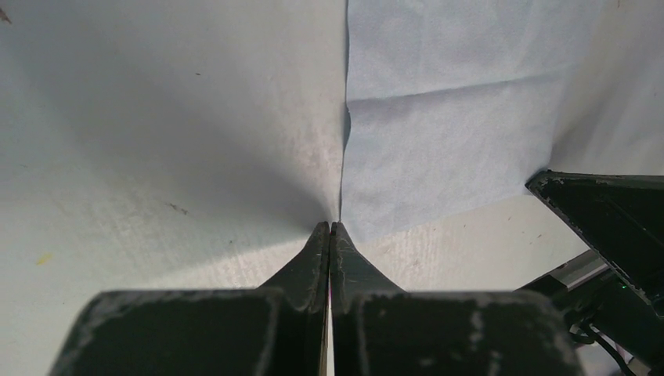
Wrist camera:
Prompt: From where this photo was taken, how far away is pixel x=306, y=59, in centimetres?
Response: 11.5 cm

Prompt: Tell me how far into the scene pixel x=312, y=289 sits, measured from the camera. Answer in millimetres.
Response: 77 mm

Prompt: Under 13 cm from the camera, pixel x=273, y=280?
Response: yes

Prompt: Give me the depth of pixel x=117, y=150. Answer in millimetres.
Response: 103 mm

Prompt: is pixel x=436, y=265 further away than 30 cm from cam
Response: no

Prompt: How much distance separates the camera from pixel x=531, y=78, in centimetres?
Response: 16.8 cm

